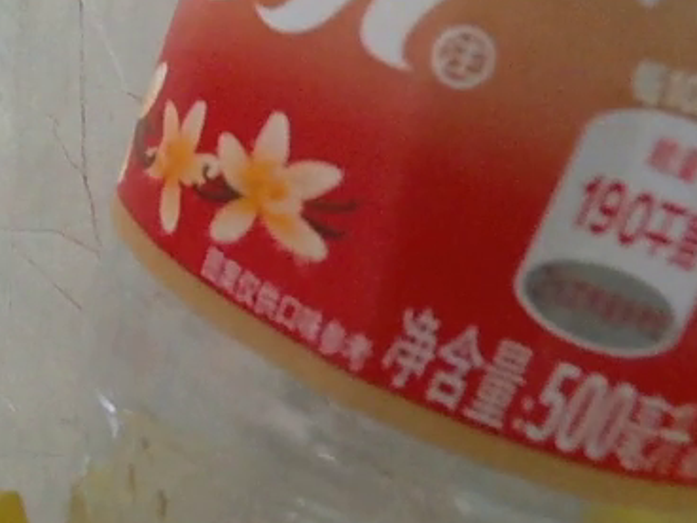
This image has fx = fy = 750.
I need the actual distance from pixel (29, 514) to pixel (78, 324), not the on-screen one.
About 1.5 inches

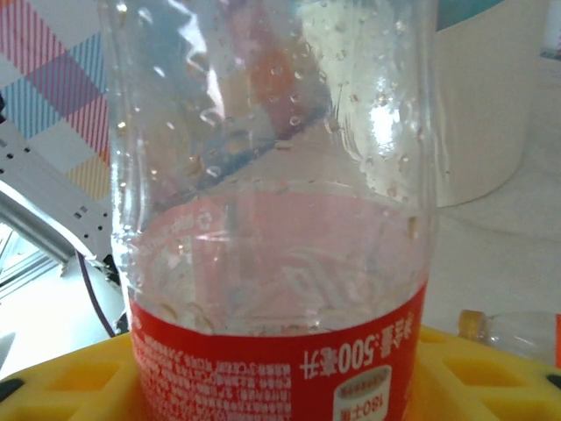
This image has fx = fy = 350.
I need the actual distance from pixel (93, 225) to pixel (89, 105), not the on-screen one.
About 13.2 inches

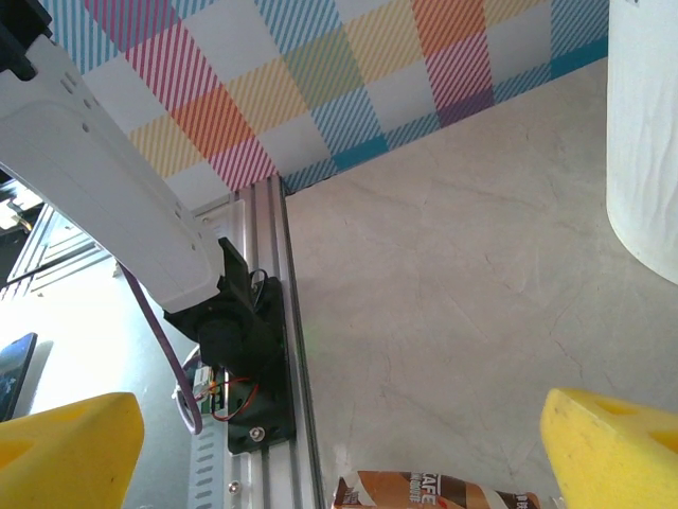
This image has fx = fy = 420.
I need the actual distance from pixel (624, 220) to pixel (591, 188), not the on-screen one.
About 3.8 inches

